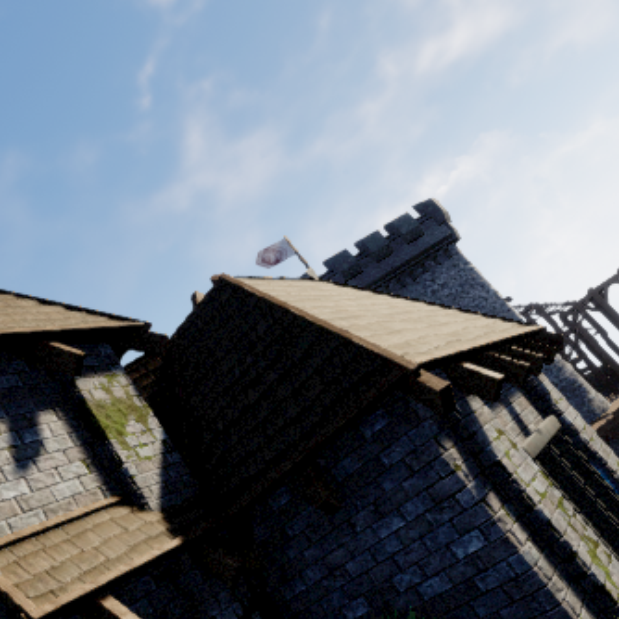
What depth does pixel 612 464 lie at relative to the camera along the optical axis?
31.5ft

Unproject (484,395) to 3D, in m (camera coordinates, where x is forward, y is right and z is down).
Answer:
(6.80, 1.90, 1.01)

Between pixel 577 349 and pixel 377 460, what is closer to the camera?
pixel 377 460

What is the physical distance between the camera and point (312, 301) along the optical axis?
8.56 m

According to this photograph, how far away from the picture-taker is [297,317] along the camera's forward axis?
23.8 ft

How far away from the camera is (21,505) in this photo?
18.4 feet

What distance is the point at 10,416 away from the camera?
6283mm

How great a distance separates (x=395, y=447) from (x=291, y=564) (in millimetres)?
2051

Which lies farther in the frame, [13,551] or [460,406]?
[460,406]

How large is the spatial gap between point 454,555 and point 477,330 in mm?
4082

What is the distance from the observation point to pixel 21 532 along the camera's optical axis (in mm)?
5353

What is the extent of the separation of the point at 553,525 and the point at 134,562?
423 centimetres

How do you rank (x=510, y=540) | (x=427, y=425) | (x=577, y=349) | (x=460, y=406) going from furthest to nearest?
1. (x=577, y=349)
2. (x=460, y=406)
3. (x=427, y=425)
4. (x=510, y=540)

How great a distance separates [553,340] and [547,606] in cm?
682

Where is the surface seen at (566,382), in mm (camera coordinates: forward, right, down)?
(37496, 15117, 4726)

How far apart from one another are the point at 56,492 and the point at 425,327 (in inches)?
210

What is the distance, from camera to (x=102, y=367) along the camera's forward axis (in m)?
7.62

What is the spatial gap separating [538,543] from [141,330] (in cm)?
557

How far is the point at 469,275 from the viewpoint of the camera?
4048 centimetres

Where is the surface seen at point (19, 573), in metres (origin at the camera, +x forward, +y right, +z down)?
(4.86, -2.63, 2.41)

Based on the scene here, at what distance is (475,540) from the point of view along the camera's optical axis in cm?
588

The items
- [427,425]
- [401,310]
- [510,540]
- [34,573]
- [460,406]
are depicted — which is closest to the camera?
[34,573]
